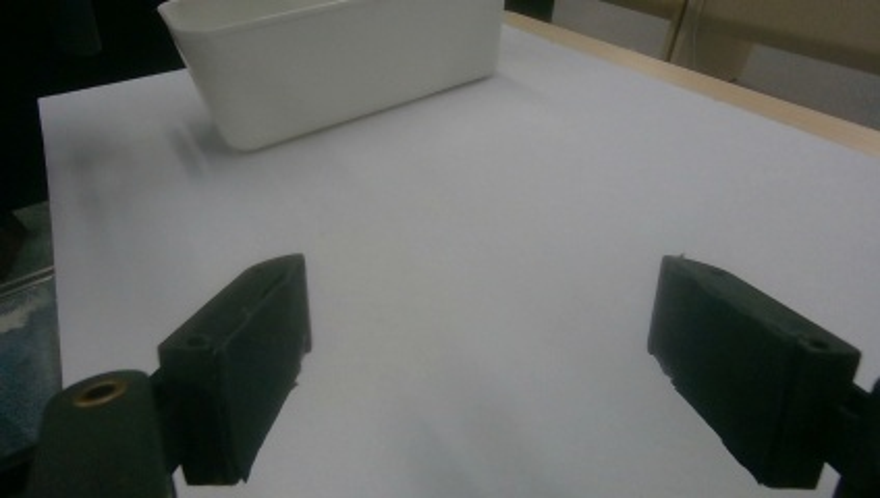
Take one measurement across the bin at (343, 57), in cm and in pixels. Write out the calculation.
Physical size ≈ 25.8 cm
Edge pixels: (191, 75), (490, 75)
Size in the image = 490 - 191 = 299 px
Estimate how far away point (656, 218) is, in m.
0.283
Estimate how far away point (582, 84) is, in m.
0.427
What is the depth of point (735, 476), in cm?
17.2
